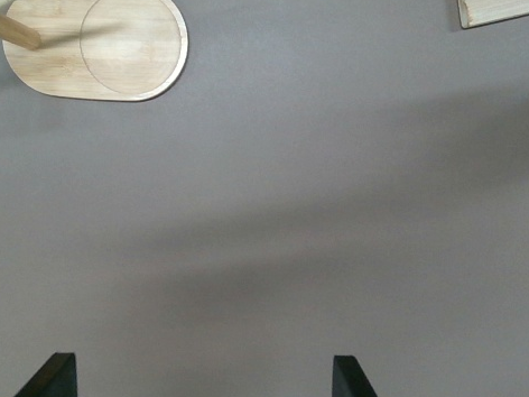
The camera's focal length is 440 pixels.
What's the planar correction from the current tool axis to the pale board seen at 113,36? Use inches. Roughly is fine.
left: 5, then up: 9
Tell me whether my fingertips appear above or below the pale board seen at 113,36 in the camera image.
below
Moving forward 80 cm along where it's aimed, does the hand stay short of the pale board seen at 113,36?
nope
